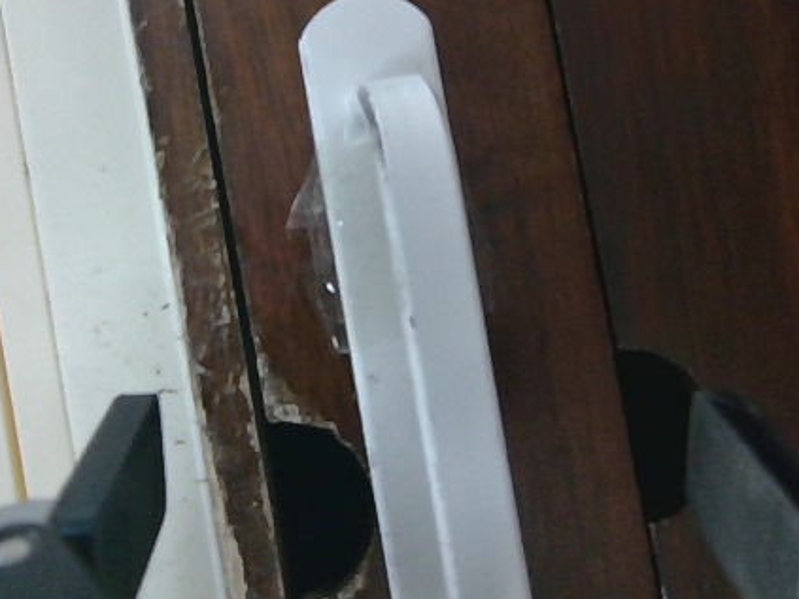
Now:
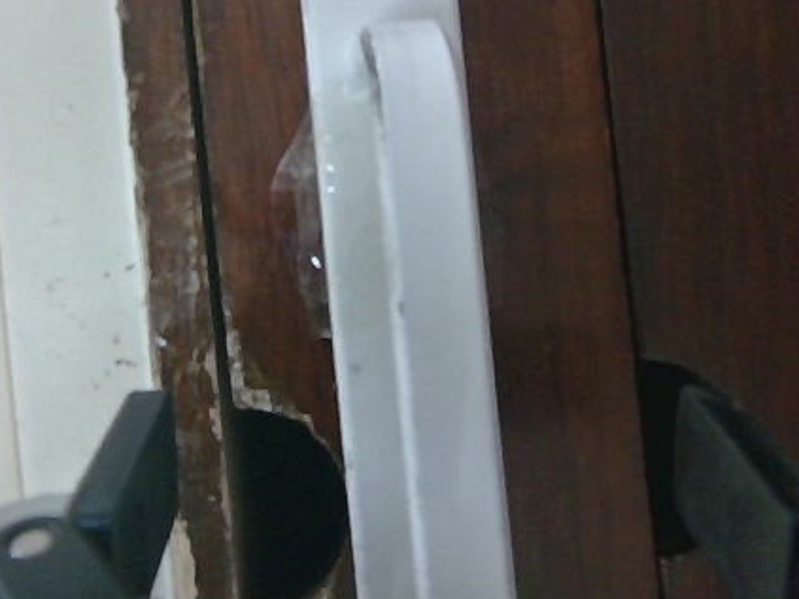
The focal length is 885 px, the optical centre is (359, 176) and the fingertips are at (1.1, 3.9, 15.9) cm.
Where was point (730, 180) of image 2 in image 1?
[683, 187]
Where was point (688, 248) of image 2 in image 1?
[651, 250]
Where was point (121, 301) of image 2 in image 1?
[160, 336]
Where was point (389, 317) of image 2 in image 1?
[402, 331]
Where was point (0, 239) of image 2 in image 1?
[49, 290]
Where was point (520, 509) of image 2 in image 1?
[524, 487]
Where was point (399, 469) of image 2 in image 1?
[420, 462]
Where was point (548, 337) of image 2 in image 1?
[536, 336]
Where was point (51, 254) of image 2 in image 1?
[96, 300]
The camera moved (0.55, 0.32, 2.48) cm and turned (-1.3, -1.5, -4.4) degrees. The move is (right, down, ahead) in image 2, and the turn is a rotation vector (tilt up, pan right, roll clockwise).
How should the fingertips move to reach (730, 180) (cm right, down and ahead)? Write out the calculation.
Same point in image 1: (683, 187)
Lens distortion: small
Without the rotation = (683, 187) rotated by (1.3, 1.5, 4.4) degrees = (708, 193)
Disparity in x = 708 − 730 = -22 px
Pixels from centre = 708 − 359 = 349 px
Depth = (focal length × move right − pixels from centre × move ahead) / disparity = (885 × 0.55 − 349 × 2.48) / (-22) = (486.75 − 865.52) / (-22) = -378.77 / (-22) = 17.2 cm
Right of the camera = (x − centre x) × depth / focal length = (730 − 359) × 17.2 / 885 = 7.2 cm
Down from the camera = (y − centre y) × depth / focal length = (180 − 176) × 17.2 / 885 = 0.1 cm
Offset = (right, down, depth) − fingertips = (7.2, 0.1, 17.2) − (1.1, 3.9, 15.9) = (6.1, -3.8, 1.3) cm
Between the fingers? no
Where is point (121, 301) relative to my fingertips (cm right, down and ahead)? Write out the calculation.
Same point in image 1: (160, 336)
Lens distortion: small
Without the rotation = (160, 336) rotated by (1.3, 1.5, 4.4) degrees = (174, 300)
Disparity in x = 174 − 121 = 53 px
Pixels from centre = 174 − 359 = -185 px
Depth = (focal length × move right − pixels from centre × move ahead) / disparity = (885 × 0.55 − (-185) × 2.48) / 53 = (486.75 − (-458.8)) / 53 = 945.55 / 53 = 17.8 cm
Right of the camera = (x − centre x) × depth / focal length = (121 − 359) × 17.8 / 885 = -4.8 cm
Down from the camera = (y − centre y) × depth / focal length = (301 − 176) × 17.8 / 885 = 2.5 cm
Offset = (right, down, depth) − fingertips = (-4.8, 2.5, 17.8) − (1.1, 3.9, 15.9) = (-5.9, -1.4, 1.9) cm
Between the fingers? no
